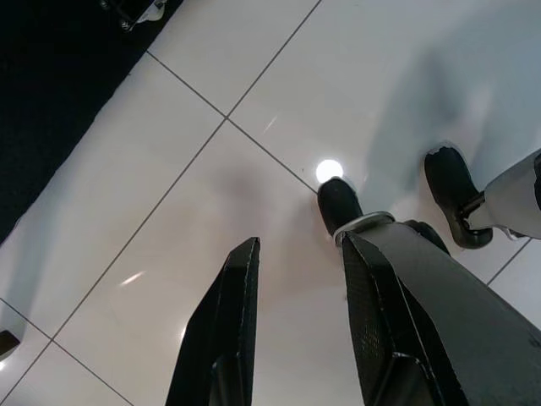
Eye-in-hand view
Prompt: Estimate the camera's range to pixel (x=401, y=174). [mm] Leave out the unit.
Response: 620

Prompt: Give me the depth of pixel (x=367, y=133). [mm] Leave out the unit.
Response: 615

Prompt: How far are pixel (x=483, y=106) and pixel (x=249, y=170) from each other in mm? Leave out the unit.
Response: 434

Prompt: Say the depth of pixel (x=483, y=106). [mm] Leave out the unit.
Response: 602

